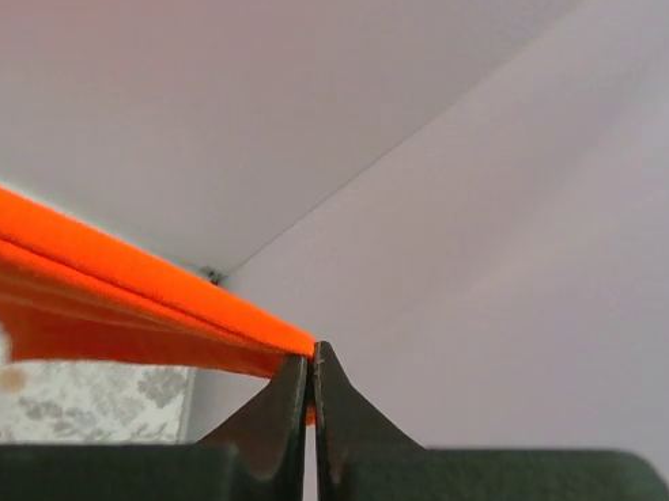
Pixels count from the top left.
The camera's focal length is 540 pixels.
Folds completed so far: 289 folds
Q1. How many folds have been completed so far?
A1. 289 folds have been completed so far.

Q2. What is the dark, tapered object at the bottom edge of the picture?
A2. It is the gripper, with its two fingers meeting at the tips.

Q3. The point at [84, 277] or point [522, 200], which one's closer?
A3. The point at [84, 277]

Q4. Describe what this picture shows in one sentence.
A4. A dark gripper holds the end of a bright orange cloth in a room with plain pale surfaces and a patterned patch at the lower left.

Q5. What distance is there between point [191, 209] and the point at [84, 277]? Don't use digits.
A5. Sixty-five centimetres

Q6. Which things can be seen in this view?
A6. Orange cloth, dark gripper fingers, pale plain surfaces, grey-and-white patterned surface

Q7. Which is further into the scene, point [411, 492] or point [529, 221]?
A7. Point [529, 221]

